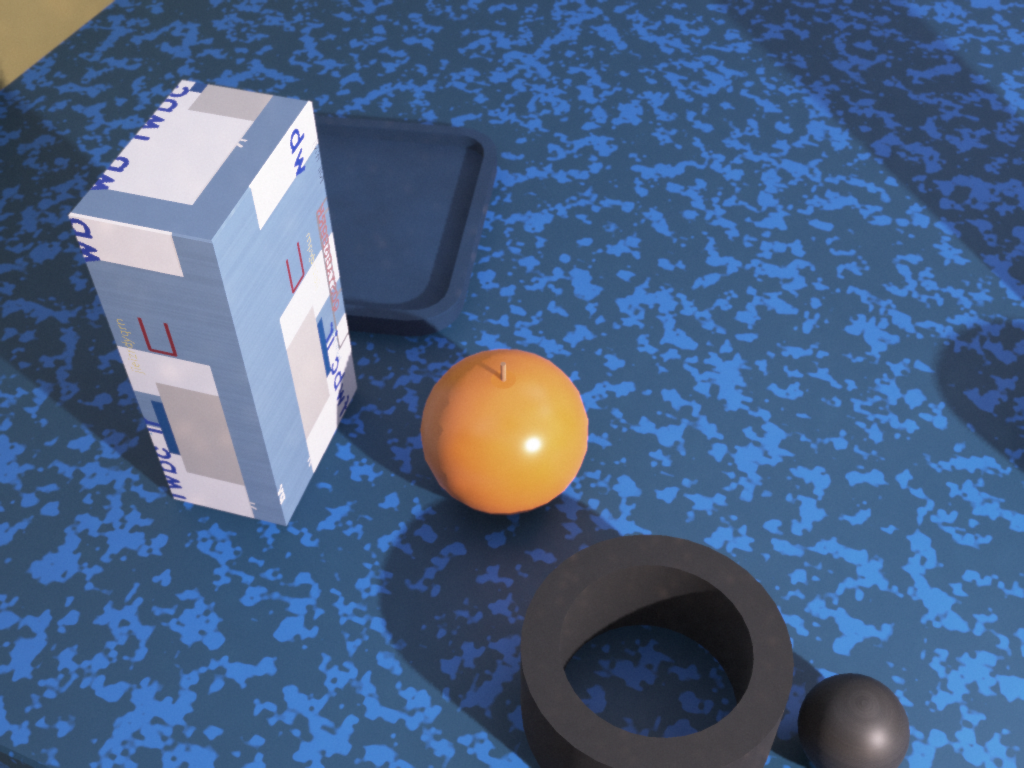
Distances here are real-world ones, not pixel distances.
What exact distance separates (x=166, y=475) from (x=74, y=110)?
352mm

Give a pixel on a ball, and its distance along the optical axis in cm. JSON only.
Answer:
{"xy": [853, 724], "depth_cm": 44.6}

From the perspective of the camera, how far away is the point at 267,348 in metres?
0.495

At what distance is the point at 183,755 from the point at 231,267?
0.203 metres

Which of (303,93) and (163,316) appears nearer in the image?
(163,316)

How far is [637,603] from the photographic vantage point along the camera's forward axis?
50.8 cm

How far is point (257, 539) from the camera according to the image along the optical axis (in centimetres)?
55.5

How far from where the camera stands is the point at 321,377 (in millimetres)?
564

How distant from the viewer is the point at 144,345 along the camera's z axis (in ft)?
1.593

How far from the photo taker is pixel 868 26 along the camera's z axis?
2.795ft

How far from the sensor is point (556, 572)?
0.485m

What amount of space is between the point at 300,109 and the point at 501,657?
24.8 centimetres

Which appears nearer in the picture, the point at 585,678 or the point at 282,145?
the point at 282,145

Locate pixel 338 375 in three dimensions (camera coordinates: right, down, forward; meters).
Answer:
(-0.087, -0.004, 0.586)

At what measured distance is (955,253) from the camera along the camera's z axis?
686mm

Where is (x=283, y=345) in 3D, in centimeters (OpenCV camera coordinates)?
(-9.9, -1.7, 51.1)

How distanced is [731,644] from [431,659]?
0.129 meters

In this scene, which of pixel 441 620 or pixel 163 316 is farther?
pixel 441 620
